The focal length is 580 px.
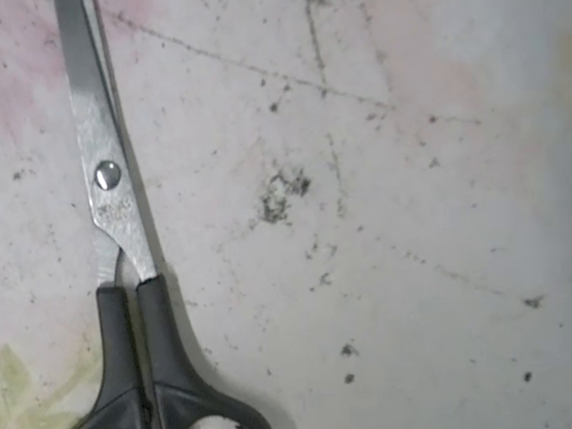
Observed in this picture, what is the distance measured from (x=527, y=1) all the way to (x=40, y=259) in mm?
122

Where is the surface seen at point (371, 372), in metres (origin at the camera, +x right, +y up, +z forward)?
(0.019, -0.036, 0.147)

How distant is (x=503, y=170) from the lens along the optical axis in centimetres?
14.9

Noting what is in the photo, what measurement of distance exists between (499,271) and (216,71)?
0.079 meters

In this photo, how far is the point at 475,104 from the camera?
0.147 metres

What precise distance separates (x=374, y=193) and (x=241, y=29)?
0.047 metres

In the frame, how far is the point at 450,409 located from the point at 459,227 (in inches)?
1.61

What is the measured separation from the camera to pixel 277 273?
142 millimetres

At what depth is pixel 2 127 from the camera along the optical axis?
0.132 meters

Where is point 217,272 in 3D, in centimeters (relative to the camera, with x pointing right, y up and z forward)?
(-1.7, -1.3, 14.0)

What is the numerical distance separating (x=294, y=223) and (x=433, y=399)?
0.172 ft

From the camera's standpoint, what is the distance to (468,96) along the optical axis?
0.147 m

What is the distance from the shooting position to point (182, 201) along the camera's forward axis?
13.8 centimetres

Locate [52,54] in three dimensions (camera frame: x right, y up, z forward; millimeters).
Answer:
(-55, 35, 133)

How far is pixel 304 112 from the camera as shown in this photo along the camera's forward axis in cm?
14.2

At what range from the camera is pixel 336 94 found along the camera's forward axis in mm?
142

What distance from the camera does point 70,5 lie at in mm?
133

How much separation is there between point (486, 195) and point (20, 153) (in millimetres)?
109
